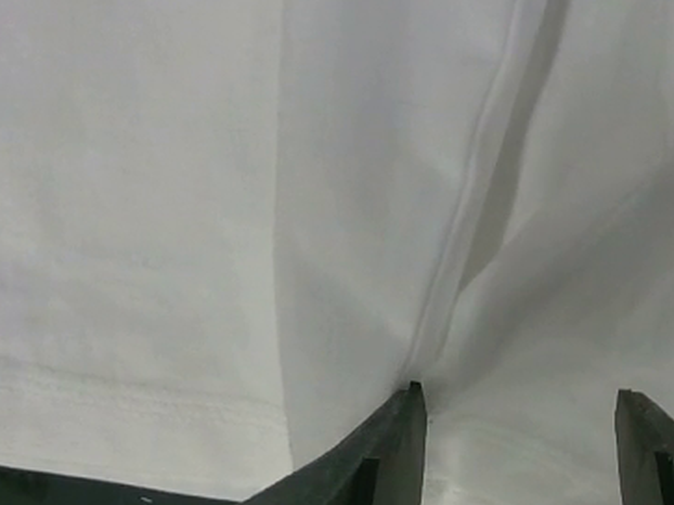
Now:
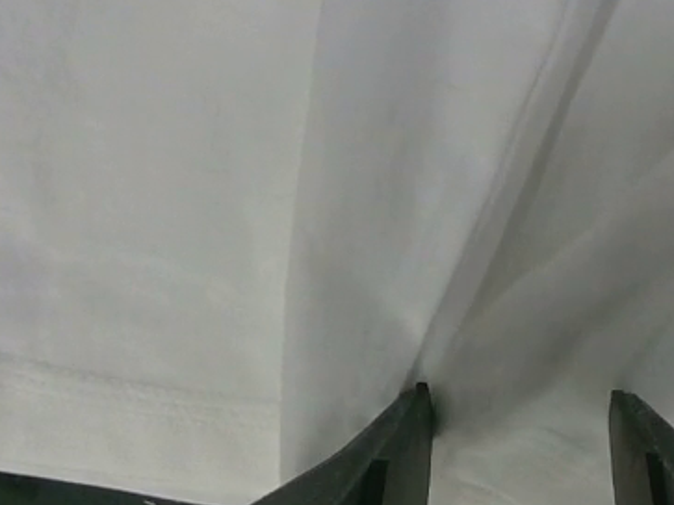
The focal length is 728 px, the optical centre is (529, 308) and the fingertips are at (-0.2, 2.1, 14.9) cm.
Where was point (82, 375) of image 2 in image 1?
[82, 378]
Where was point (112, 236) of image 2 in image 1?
[108, 252]
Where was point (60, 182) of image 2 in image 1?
[60, 205]
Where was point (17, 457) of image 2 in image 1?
[25, 454]
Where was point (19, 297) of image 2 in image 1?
[26, 310]
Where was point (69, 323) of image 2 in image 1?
[71, 331]
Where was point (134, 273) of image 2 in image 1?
[129, 285]
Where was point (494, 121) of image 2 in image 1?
[450, 133]
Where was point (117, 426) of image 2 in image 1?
[115, 424]
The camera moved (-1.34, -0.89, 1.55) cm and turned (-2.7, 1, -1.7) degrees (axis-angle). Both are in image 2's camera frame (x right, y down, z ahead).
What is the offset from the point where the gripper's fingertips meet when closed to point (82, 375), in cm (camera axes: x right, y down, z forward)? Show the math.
Match in image 1: (82, 378)
Lens distortion: small
Without the rotation = (82, 378) rotated by (2.7, -1, 1.7) degrees = (64, 331)
Disparity in y = 331 - 375 = -44 px
Pixels from centre = 331 - 308 = 23 px
Depth = (focal length * move down - pixels from centre * move ahead) / disparity = (728 * (-0.89) - 23 * 1.55) / (-44) = (-647.92 - 35.65) / (-44) = -683.57 / (-44) = 15.5 cm
Right of the camera = (x - centre x) * depth / focal length = (82 - 529) * 15.5 / 728 = -9.5 cm
Down from the camera = (y - centre y) * depth / focal length = (375 - 308) * 15.5 / 728 = 1.4 cm
Offset = (right, down, depth) - fingertips = (-9.5, 1.4, 15.5) - (-0.2, 2.1, 14.9) = (-9.3, -0.7, 0.6) cm
Would the fingertips close on that exact spot? no
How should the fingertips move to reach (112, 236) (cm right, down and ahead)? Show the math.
Match in image 1: (108, 252)
Lens distortion: small
Without the rotation = (108, 252) rotated by (2.7, -1, 1.7) degrees = (91, 204)
Disparity in y = 204 - 236 = -32 px
Pixels from centre = 204 - 308 = -104 px
Depth = (focal length * move down - pixels from centre * move ahead) / disparity = (728 * (-0.89) - (-104) * 1.55) / (-32) = (-647.92 - (-161.2)) / (-32) = -486.72 / (-32) = 15.2 cm
Right of the camera = (x - centre x) * depth / focal length = (112 - 529) * 15.2 / 728 = -8.7 cm
Down from the camera = (y - centre y) * depth / focal length = (236 - 308) * 15.2 / 728 = -1.5 cm
Offset = (right, down, depth) - fingertips = (-8.7, -1.5, 15.2) - (-0.2, 2.1, 14.9) = (-8.5, -3.6, 0.3) cm
Would the fingertips close on that exact spot? no
